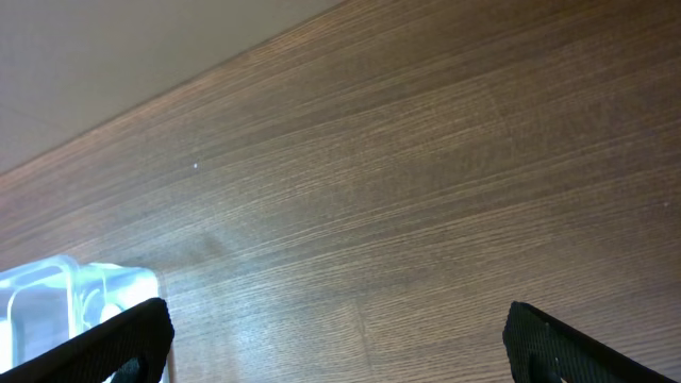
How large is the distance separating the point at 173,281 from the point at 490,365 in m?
0.304

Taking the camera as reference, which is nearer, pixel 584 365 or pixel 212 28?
pixel 584 365

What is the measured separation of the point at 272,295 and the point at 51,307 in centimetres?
28.0

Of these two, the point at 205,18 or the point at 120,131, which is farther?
the point at 120,131

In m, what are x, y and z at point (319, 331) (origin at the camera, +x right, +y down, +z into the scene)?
(-0.016, 0.125, 0.305)

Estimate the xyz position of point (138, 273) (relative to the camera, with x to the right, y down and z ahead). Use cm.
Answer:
(-21.3, 9.0, 36.7)

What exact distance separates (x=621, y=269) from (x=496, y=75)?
184mm

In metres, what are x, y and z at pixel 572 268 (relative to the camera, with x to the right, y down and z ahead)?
(0.180, 0.060, 0.262)

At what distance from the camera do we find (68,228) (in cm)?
41.1

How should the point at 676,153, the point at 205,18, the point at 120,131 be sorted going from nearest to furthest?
the point at 676,153 < the point at 205,18 < the point at 120,131

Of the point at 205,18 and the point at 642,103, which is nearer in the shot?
the point at 642,103

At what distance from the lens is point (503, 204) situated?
285mm

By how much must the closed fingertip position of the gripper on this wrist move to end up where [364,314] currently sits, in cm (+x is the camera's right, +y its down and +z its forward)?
(2.4, 7.2, 20.3)

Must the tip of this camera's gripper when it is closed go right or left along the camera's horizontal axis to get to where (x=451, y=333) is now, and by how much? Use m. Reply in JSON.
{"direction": "right", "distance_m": 0.092}

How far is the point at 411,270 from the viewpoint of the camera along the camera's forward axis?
0.294 meters

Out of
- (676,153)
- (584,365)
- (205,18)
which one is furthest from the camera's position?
(205,18)

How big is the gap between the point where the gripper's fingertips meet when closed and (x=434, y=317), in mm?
215

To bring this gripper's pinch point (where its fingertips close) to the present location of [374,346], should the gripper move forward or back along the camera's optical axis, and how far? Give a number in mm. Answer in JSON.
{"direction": "forward", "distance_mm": 195}

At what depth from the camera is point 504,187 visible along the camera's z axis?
287mm

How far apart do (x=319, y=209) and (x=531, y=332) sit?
25.4cm

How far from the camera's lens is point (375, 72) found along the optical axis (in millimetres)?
341

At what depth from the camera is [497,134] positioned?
29.7 centimetres

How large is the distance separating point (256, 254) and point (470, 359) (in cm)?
20.7

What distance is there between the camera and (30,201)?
0.438 m

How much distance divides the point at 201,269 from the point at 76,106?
0.800 feet

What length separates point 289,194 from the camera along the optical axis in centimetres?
33.9

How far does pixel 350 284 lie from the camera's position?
30.6 centimetres
